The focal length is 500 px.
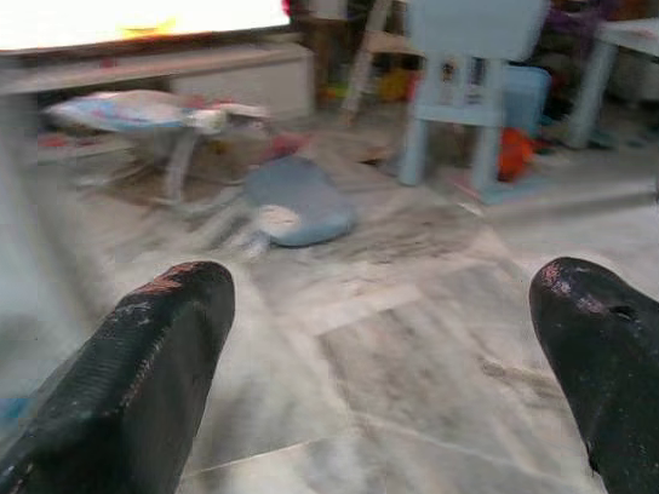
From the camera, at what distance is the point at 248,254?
1.398 meters

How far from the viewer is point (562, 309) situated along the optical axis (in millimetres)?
84

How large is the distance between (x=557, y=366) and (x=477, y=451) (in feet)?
3.079

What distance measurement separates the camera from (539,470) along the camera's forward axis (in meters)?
0.889

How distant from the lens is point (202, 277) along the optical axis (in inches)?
3.34

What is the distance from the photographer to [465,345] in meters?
1.131

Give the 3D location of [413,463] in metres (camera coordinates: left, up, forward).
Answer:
(-0.157, -0.404, 0.903)

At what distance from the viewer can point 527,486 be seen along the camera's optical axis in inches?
34.11

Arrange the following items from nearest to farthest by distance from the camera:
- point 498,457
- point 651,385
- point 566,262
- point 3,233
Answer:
point 651,385 → point 566,262 → point 3,233 → point 498,457

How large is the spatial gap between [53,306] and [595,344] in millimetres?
472

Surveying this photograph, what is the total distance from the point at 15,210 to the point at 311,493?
700 mm

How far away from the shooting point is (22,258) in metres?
0.412

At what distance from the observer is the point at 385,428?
964mm

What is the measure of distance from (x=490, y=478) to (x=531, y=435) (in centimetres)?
13.6

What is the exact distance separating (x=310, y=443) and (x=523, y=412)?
441 millimetres

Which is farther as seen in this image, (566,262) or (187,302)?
(566,262)

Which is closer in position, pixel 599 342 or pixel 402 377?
pixel 599 342

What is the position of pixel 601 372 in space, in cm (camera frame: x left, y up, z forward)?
(-4.2, -2.0, 7.4)

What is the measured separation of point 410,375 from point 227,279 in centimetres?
102.0

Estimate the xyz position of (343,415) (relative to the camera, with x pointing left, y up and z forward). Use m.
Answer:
(-0.028, -0.340, 0.985)

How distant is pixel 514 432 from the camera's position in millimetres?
951

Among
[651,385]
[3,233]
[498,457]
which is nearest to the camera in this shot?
[651,385]

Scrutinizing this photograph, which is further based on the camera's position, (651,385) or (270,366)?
(270,366)
